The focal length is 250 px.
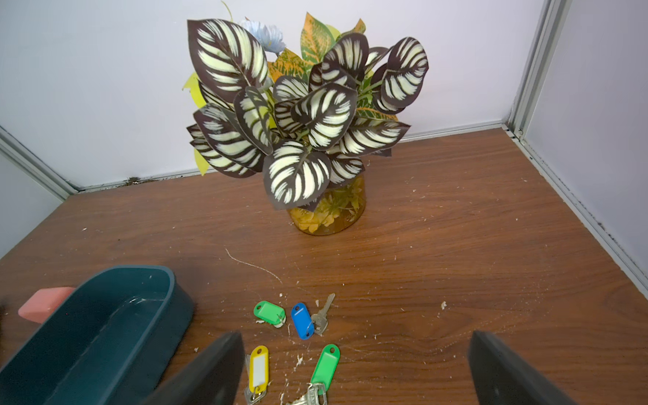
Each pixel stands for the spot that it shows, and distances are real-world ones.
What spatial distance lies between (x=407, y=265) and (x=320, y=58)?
274 millimetres

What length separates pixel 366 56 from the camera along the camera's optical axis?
211 mm

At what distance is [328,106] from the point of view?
0.20 meters

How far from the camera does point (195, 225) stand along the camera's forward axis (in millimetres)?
547

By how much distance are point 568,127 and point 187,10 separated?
0.71 meters

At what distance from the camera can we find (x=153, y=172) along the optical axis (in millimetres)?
710

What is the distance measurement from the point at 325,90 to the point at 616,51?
0.45 meters

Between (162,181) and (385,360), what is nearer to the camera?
(385,360)

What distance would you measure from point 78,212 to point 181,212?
0.35 m

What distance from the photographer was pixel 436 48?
464 millimetres

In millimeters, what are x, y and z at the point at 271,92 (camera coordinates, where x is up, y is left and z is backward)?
(97, 48, -242)

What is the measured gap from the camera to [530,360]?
0.773 feet

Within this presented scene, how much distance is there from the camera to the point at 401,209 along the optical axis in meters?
0.43

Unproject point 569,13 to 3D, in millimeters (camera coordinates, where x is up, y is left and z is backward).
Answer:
(300, -415, -382)

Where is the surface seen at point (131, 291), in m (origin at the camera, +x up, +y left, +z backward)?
(-0.126, 0.287, -0.398)

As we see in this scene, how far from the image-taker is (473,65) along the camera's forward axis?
47.5 centimetres

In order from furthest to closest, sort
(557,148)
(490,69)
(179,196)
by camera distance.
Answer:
(179,196), (490,69), (557,148)

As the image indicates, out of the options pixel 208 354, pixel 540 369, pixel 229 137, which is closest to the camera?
pixel 208 354

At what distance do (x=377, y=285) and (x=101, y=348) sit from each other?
397 mm

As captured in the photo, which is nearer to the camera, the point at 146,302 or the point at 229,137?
the point at 229,137

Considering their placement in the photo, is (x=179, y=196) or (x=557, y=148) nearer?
(x=557, y=148)

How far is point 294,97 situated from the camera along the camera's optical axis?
0.23m

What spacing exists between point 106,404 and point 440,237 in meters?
0.43
